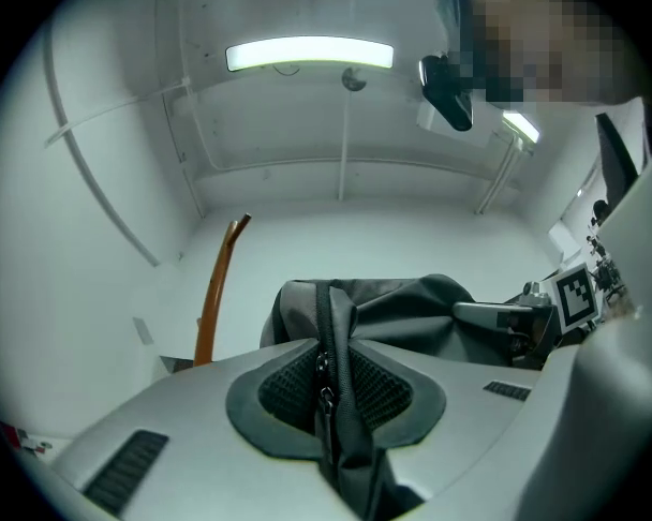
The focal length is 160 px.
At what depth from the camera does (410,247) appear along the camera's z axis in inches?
57.94

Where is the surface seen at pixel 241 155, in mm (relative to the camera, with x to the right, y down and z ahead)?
(-947, -1169, 1520)

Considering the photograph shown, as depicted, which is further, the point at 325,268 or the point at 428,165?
the point at 428,165

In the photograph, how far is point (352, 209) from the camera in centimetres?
178.9

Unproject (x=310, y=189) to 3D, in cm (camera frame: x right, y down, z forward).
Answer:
(-18.6, -84.2, 181.8)

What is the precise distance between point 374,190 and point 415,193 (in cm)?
63.2

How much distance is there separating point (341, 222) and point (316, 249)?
0.440m

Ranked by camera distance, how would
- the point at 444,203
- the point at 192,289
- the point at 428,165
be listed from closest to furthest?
the point at 192,289 → the point at 428,165 → the point at 444,203

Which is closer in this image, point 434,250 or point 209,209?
point 434,250

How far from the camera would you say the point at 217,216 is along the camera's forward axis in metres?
1.734

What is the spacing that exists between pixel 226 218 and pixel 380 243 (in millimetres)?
1719

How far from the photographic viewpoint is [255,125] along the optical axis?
4.259 feet

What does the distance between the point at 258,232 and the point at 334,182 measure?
1016 mm

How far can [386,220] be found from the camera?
1698 millimetres

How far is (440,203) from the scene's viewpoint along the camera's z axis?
1996mm

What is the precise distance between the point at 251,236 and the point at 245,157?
93.7 cm

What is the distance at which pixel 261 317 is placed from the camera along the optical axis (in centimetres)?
107.1

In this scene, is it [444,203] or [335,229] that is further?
[444,203]

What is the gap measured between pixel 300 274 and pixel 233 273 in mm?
587

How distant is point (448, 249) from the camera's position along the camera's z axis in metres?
1.477

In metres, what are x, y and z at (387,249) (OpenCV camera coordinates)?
(0.575, -0.106, 1.452)

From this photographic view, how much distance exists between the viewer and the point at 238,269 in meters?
1.301

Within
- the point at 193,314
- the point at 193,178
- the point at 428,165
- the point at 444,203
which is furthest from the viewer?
the point at 444,203
